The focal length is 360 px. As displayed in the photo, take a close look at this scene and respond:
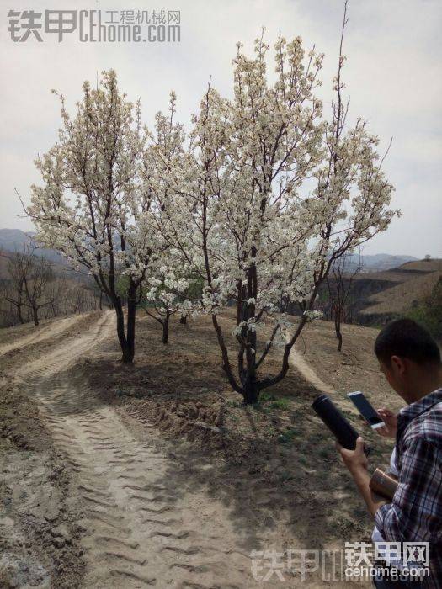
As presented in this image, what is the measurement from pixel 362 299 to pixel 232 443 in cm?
5577

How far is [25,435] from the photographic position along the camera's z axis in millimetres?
7012

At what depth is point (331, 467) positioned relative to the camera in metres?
6.19

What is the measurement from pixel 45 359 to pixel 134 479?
10.8 m

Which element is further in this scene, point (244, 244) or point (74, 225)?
point (74, 225)

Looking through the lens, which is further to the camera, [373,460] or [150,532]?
[373,460]

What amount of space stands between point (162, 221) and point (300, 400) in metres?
5.74

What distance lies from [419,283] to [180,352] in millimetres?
46707

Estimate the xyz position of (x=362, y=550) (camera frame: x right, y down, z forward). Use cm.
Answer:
(173, 314, 446)

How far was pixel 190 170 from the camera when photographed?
6.92 meters

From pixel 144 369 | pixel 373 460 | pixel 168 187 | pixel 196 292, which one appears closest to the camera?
pixel 373 460

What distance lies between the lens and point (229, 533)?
480 cm

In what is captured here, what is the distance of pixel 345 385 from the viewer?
12.4m

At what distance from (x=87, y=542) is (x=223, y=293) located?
4.77 metres

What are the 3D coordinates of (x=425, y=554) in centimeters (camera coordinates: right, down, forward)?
(98, 124, 174)

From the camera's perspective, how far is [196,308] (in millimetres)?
8156

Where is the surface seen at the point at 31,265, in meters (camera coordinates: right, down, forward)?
(-15.31, -2.35, 29.41)

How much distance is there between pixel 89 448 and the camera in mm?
6805

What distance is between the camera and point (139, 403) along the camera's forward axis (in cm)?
883

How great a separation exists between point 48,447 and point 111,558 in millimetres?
3073

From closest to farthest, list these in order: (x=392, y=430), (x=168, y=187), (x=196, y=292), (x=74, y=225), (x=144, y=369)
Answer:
(x=392, y=430) < (x=168, y=187) < (x=74, y=225) < (x=144, y=369) < (x=196, y=292)

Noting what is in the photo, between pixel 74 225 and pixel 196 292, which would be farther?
pixel 196 292

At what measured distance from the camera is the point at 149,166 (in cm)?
1023
